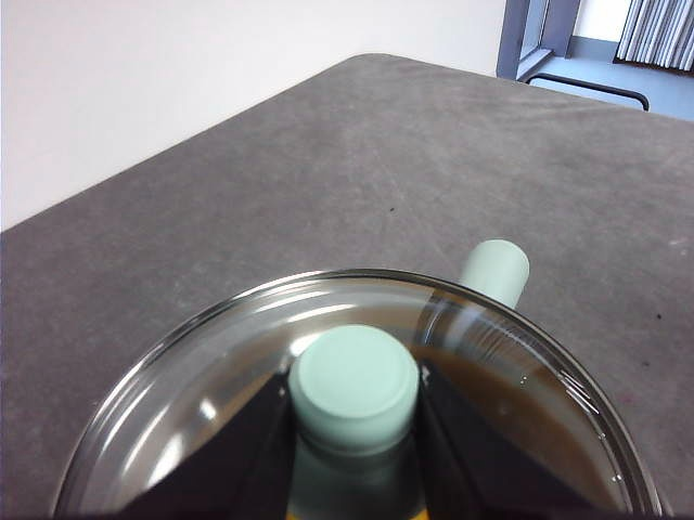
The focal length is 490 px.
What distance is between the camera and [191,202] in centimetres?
50.0

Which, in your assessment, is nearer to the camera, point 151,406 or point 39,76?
point 151,406

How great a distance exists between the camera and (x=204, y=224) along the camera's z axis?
1.547ft

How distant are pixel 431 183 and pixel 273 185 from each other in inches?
6.55

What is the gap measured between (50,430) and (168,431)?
0.712 ft

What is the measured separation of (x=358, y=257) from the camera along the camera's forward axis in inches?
17.07

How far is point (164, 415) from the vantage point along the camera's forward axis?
6.02 inches

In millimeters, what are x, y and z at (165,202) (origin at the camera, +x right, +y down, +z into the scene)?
(-192, -59, 501)

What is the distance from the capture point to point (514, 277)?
24.8 cm

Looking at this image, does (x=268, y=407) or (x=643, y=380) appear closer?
(x=268, y=407)

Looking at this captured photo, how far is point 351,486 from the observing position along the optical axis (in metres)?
0.106

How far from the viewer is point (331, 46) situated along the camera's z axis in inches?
29.57

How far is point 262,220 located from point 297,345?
320mm

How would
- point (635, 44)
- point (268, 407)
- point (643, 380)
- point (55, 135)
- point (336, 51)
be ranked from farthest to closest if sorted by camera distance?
1. point (635, 44)
2. point (336, 51)
3. point (55, 135)
4. point (643, 380)
5. point (268, 407)

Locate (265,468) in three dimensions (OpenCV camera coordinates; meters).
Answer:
(-0.017, 0.039, 0.092)

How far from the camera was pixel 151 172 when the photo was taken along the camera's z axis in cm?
54.4

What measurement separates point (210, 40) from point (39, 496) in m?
0.492

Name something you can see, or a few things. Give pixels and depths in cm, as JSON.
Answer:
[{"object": "dark grey table", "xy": [358, 163], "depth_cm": 55.3}, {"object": "lid", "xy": [218, 379], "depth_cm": 16.2}]
